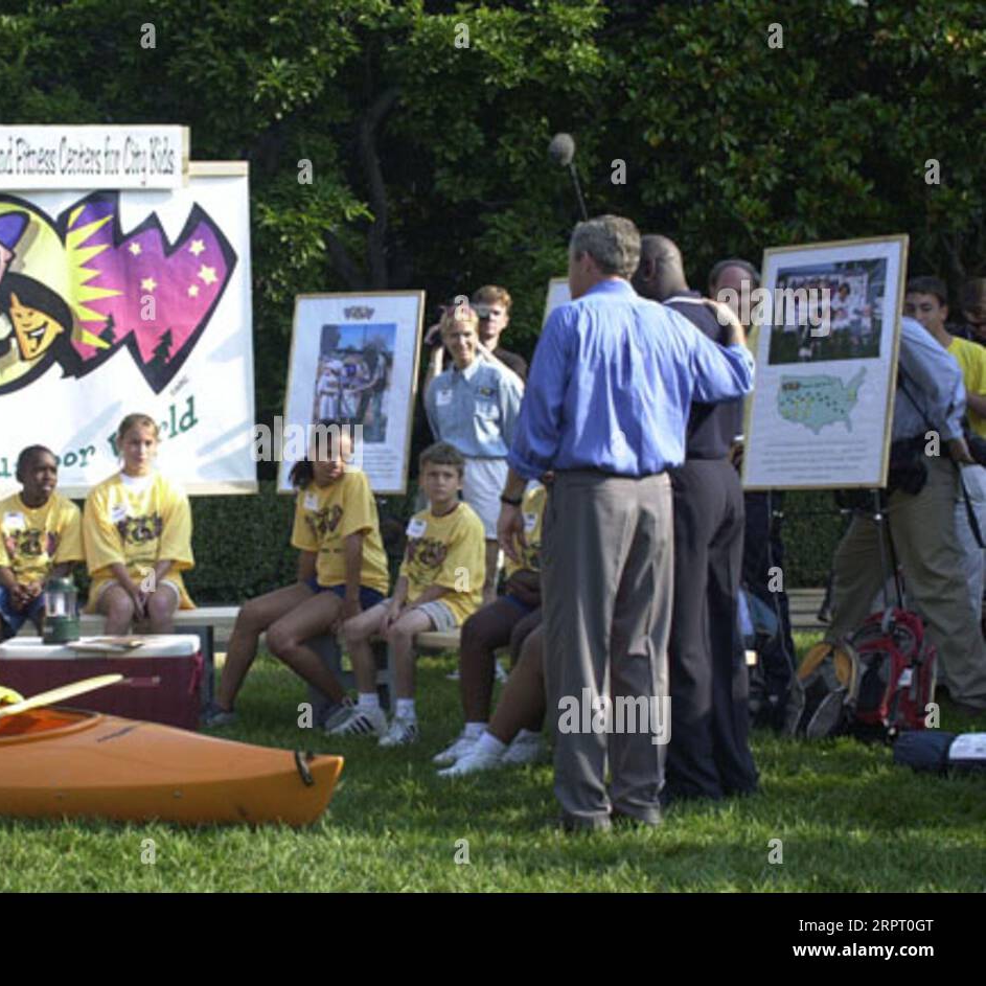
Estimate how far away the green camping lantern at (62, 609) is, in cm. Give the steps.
Edge pixels: (60, 575), (60, 644)
Physical size ~ 33.3 cm
Apparent size = 644 - 575 = 69 px
Focal length ~ 1830 px
Depth = focal length * physical size / apparent size = 1830 * 33.3 / 69 = 883.2 cm
